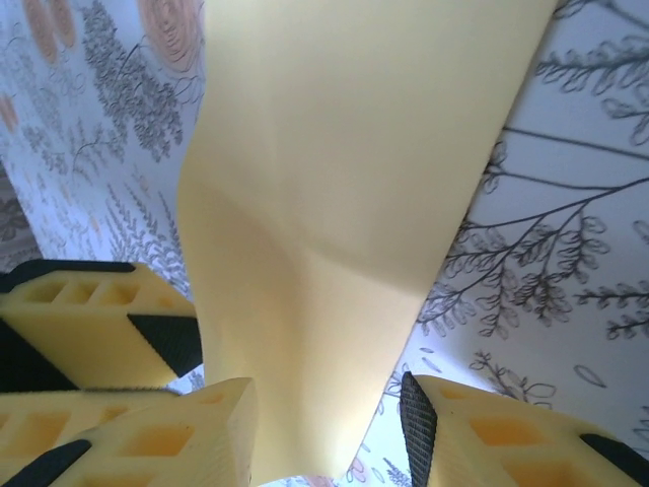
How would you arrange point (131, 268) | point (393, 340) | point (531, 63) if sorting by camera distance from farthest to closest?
point (131, 268) > point (393, 340) > point (531, 63)

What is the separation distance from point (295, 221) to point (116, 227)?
186 millimetres

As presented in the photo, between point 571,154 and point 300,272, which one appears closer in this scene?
point 571,154

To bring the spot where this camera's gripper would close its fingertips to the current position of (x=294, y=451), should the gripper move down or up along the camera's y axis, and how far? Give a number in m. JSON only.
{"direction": "down", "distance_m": 0.046}

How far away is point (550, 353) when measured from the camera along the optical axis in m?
0.08

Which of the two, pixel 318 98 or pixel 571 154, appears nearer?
pixel 571 154

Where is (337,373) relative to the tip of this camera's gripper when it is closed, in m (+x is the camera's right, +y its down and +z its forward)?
(0.002, 0.008, 0.040)

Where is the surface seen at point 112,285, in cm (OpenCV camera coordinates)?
(-6.8, 1.3, 12.5)

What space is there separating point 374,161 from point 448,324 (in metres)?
0.04

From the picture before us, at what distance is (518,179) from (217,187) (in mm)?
98

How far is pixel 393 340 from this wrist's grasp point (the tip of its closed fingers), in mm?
27

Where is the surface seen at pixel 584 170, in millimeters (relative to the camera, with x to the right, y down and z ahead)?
(43, -12, 65)

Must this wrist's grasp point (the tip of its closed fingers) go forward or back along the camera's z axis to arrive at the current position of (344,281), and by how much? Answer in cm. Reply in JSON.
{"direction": "forward", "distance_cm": 2.3}

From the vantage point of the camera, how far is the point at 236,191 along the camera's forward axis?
132mm

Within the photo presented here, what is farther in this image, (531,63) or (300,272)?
(300,272)

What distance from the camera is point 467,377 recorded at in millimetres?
98

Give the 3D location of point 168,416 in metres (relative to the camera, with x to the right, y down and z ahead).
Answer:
(-0.029, 0.031, 0.071)

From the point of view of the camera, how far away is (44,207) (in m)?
0.41

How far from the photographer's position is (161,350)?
12.2cm

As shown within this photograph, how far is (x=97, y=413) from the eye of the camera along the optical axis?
88 millimetres

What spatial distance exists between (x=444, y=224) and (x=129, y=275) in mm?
102

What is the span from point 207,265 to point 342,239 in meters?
0.06

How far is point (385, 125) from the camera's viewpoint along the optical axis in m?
0.09

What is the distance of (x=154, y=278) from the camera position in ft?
0.43

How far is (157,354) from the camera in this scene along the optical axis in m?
0.12

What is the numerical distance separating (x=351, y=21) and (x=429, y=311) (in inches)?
2.73

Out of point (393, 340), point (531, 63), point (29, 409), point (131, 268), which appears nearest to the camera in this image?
point (531, 63)
